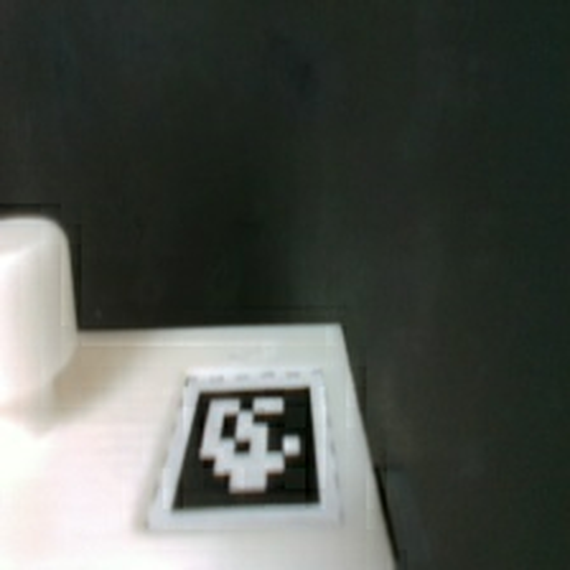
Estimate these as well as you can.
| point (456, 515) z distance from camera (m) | 0.157 |
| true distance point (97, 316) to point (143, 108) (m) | 0.043 |
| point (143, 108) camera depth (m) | 0.117 |
